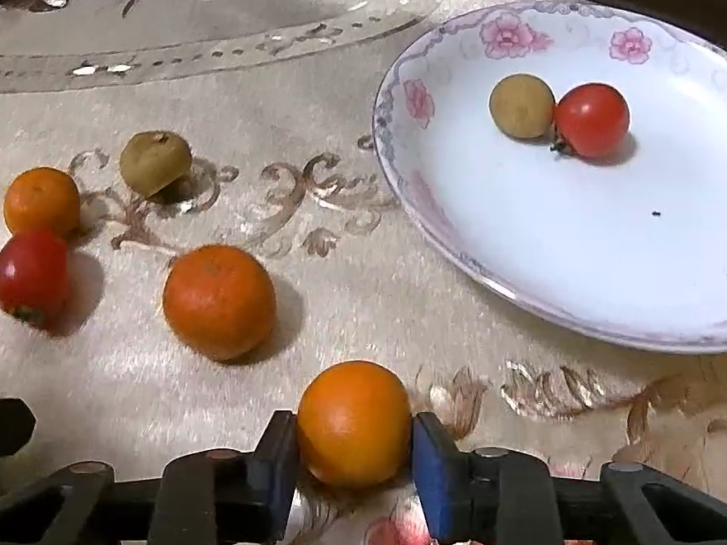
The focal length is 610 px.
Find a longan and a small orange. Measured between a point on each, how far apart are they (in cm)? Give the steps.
Longan: at (521, 104), depth ≈ 22.0 cm
Small orange: at (354, 422), depth ≈ 13.0 cm
Offset across the image ≈ 11.5 cm
Depth offset = 22.0 − 13.0 = 9.0 cm
Total distance = √(offset across the image² + depth offset²) = √(11.5² + 9.0²) = 14.6 cm
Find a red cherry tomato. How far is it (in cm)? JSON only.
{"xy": [591, 119], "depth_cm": 20.9}
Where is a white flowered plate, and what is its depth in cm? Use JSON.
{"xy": [688, 259], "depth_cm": 19.3}
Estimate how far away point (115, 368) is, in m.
0.185
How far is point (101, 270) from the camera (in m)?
0.209
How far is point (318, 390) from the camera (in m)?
0.136
